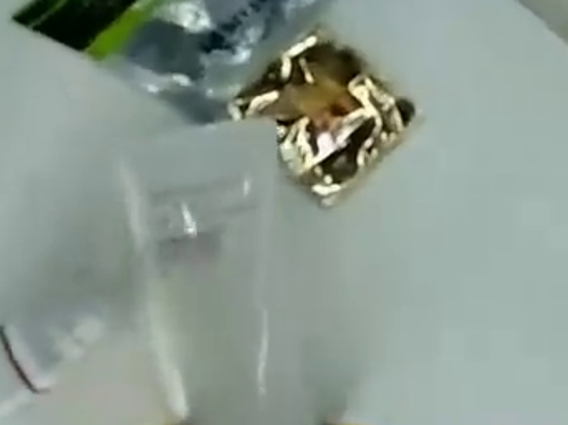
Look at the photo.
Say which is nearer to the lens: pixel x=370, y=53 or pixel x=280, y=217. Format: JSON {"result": "pixel x=280, y=217"}
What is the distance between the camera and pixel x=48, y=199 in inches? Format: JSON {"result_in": 4.8}
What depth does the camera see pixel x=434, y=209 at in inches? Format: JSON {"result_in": 5.4}
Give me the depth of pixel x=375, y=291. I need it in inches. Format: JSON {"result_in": 5.0}
